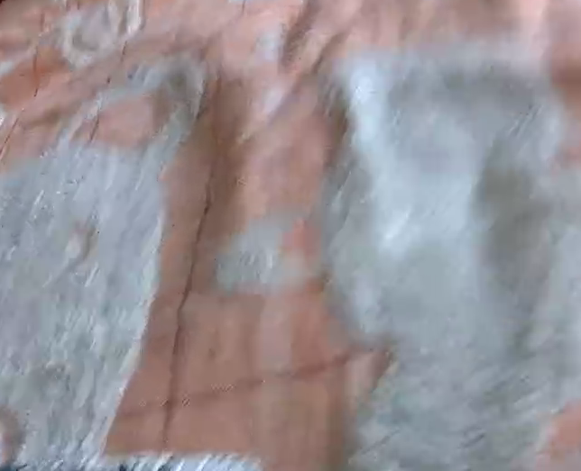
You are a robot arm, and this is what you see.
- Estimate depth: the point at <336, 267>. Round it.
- It's about 15cm away.
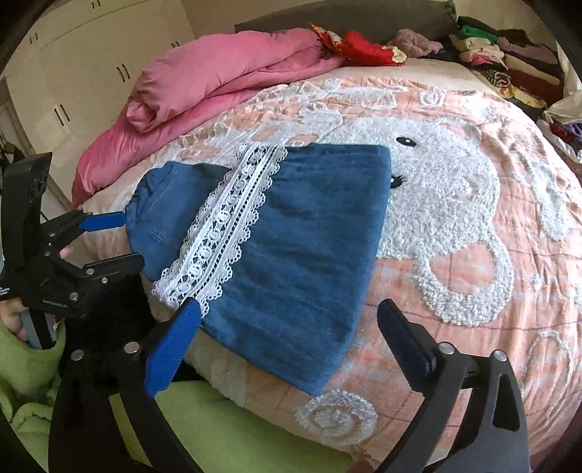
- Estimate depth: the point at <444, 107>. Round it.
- It's about 31cm away.
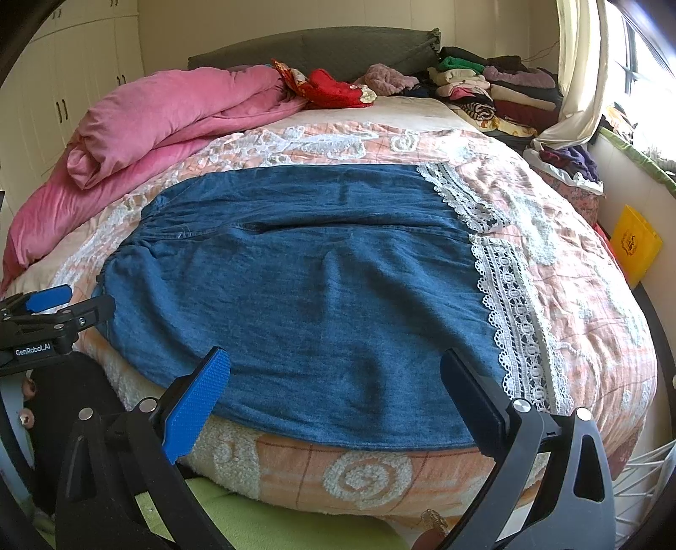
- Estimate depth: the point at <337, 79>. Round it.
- It's about 153cm away.
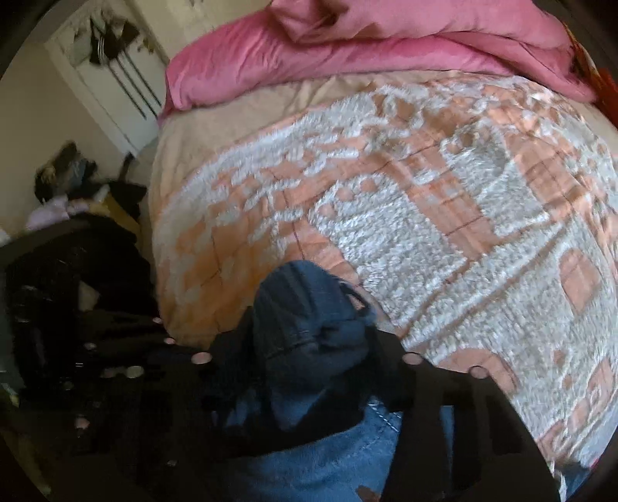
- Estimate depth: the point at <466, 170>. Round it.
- It's about 15cm away.
